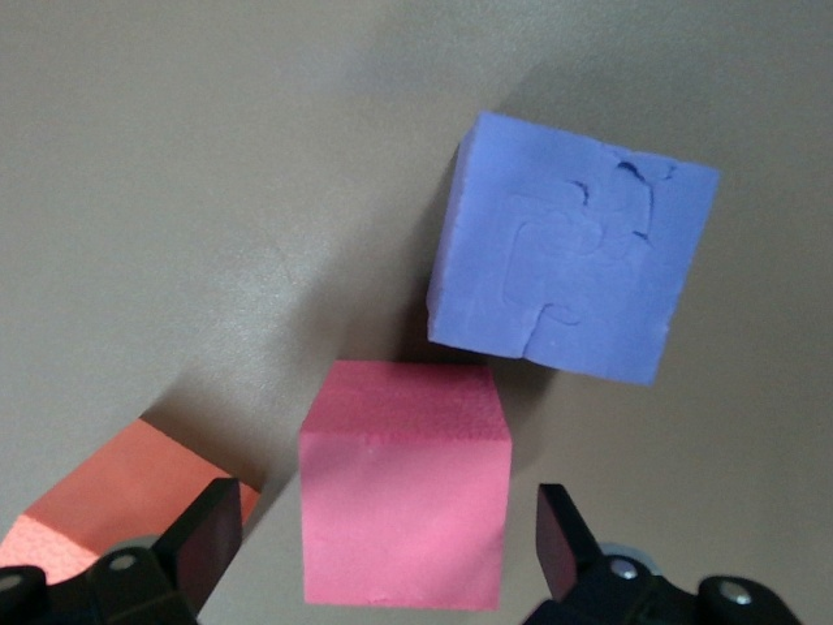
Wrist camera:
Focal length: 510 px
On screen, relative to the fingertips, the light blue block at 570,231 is higher.
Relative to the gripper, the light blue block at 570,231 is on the right.
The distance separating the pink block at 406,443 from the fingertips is 3.7 centimetres.
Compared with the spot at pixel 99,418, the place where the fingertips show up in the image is lower.
